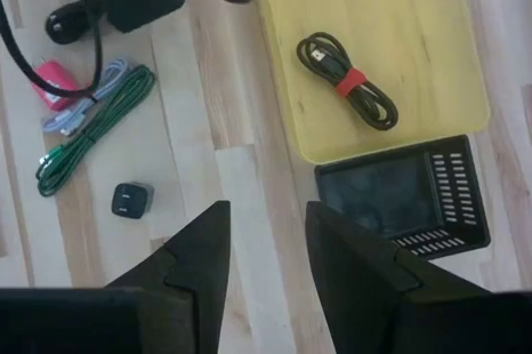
Input: Width of the tiny black cube please. Measure in cm.
Output: 3.6
Input: I want to know how far the pink plug charger near <54, 73> is from the tiny black cube near <133, 194>. Measure in cm.
Output: 14.4
Input: What's the distance to the pink plug charger from the camera position? Measure in cm.
Output: 36.5
